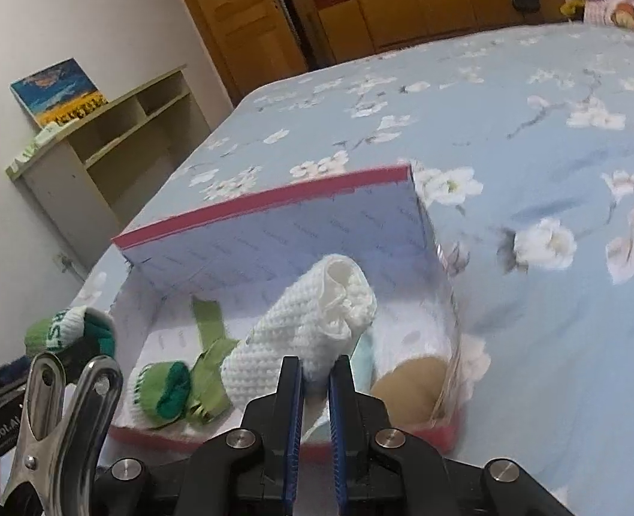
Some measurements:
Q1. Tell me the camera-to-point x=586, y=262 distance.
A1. 8.7 inches.

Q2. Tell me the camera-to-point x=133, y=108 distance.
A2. 59.5 inches.

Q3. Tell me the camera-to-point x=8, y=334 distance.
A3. 41.3 inches.

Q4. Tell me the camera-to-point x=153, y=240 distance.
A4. 12.2 inches.

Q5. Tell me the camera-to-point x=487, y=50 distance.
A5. 33.0 inches.

